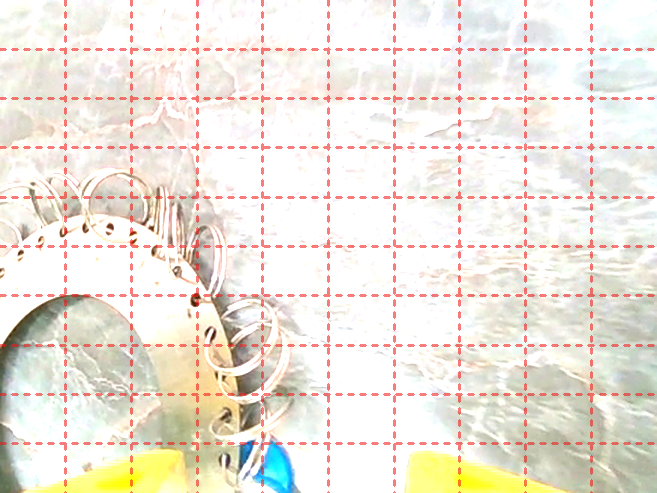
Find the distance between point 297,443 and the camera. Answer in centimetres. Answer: 15.3 cm
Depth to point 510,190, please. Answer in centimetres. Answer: 13.7 cm
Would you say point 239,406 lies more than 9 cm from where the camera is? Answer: yes
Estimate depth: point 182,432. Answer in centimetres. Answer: 16.1 cm
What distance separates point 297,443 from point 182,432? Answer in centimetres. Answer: 3.4 cm
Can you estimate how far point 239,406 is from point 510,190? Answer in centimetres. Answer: 8.8 cm
